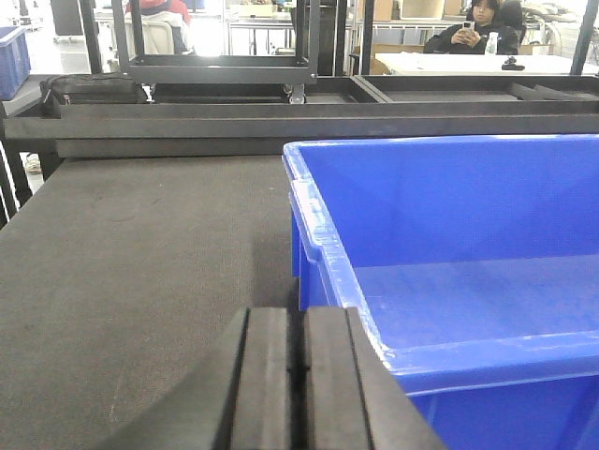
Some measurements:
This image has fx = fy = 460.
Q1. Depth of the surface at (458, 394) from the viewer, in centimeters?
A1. ~24.1 cm

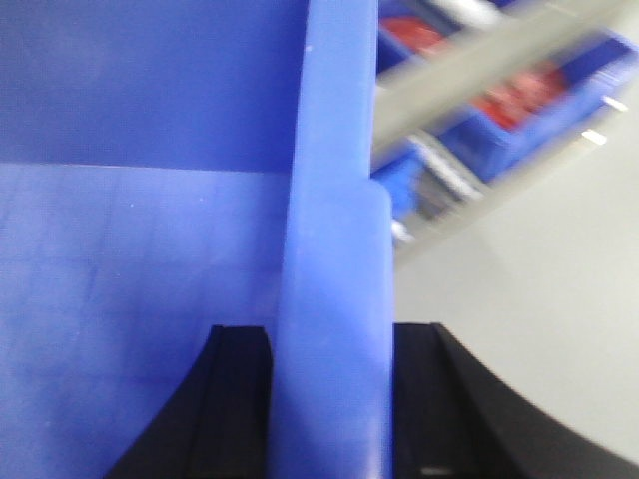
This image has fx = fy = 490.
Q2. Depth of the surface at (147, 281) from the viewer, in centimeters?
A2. ~28.1 cm

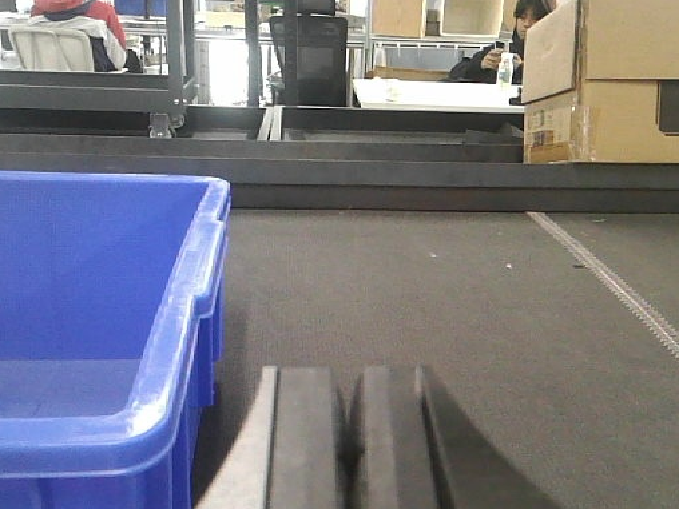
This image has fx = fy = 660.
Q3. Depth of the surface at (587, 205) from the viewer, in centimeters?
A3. ~104.6 cm

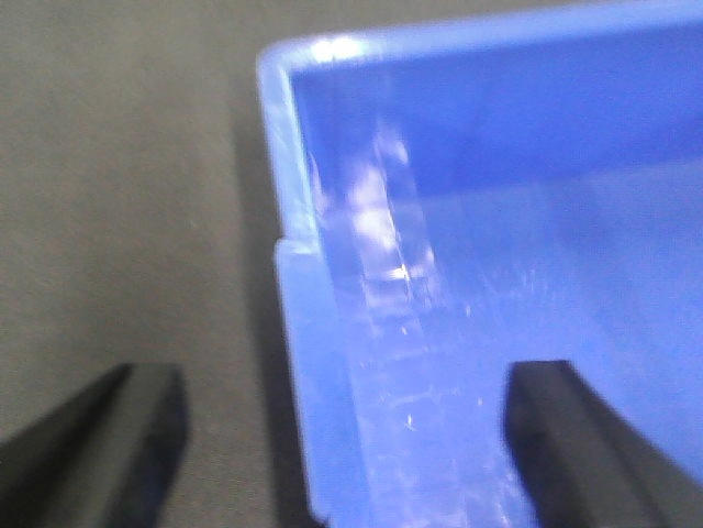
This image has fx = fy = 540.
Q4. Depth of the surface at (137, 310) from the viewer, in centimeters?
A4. ~40.2 cm

